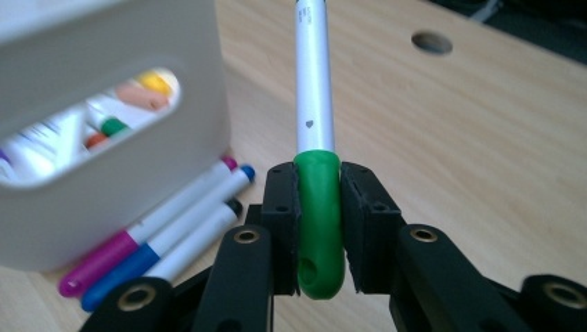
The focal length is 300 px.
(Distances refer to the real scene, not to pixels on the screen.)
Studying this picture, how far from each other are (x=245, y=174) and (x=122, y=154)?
3.54 inches

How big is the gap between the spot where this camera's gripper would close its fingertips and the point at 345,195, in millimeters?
18

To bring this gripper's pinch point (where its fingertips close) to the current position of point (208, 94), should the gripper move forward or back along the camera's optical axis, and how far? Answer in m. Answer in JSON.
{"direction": "forward", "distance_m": 0.065}

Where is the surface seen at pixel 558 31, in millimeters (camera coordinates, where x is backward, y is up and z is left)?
(-1581, 712, -1402)

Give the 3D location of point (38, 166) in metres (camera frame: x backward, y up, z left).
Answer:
(-0.232, -0.001, 0.198)

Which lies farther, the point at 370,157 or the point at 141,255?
the point at 370,157

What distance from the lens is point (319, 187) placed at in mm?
103

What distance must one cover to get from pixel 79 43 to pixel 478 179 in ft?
0.908

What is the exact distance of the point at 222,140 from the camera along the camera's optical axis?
0.218 meters

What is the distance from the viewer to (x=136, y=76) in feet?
0.435

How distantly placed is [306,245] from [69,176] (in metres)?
0.120

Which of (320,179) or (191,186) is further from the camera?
(191,186)

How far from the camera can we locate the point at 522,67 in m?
0.340

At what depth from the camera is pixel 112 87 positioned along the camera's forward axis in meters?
0.127

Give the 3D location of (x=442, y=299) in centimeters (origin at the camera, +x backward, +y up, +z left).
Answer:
(-5.3, -2.4, -2.6)

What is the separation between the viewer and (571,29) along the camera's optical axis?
1.592 meters

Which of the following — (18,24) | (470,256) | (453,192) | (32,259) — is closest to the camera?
(18,24)

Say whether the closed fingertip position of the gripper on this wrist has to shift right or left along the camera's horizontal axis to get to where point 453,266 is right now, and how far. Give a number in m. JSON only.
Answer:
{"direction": "right", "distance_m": 0.024}

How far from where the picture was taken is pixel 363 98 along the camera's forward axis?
297 mm

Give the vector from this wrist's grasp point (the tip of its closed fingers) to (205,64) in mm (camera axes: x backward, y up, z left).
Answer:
(-49, 61, 56)

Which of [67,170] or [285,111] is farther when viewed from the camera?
[285,111]

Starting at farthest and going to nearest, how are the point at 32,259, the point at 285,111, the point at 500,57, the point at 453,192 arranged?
the point at 500,57 > the point at 285,111 > the point at 453,192 > the point at 32,259

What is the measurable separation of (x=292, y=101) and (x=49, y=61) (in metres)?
0.207

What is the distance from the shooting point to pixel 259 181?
23.9 cm

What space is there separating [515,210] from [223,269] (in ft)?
0.839

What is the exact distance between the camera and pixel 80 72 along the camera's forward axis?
0.114 m

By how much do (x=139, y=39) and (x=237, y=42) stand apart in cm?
23.6
